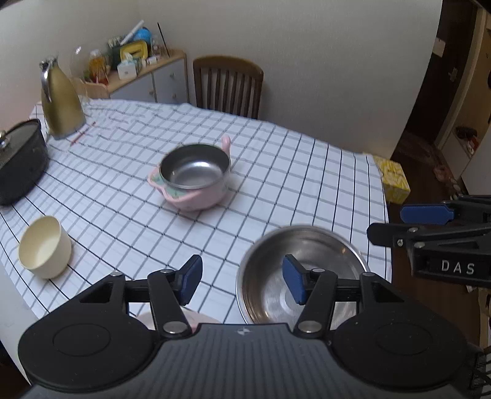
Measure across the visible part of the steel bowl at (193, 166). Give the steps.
Real size ≈ 12.3 cm
Opposite edges: (159, 170), (230, 163)
Size in pixels = √((230 − 159)² + (170 − 163)²) = 71 px
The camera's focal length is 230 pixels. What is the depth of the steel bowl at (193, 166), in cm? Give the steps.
Distance = focal length × real size / size in pixels = 230 × 12.3 / 71 = 39.8 cm
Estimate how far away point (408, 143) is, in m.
2.02
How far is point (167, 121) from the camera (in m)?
0.60
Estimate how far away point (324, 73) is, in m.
0.94
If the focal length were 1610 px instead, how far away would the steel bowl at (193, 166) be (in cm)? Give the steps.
Distance = focal length × real size / size in pixels = 1610 × 12.3 / 71 = 278.9 cm
